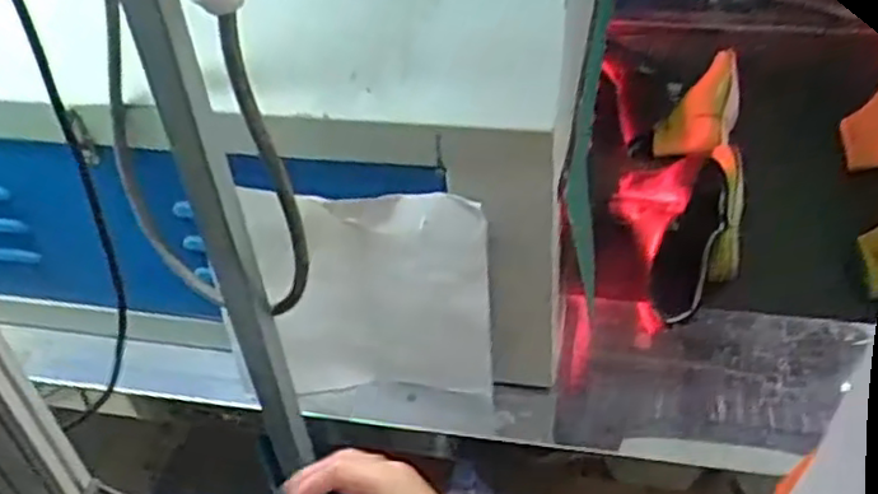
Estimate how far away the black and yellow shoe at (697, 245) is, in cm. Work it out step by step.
Edge pixels: (741, 164), (659, 316)
True span across the line of sight ≈ 21.6 cm
Span in the image = √((741 - 659)² + (316 - 164)²) = 173 px
Focal length ≈ 830 px
Depth = focal length × true span / span in the image = 830 × 21.6 / 173 = 103.6 cm
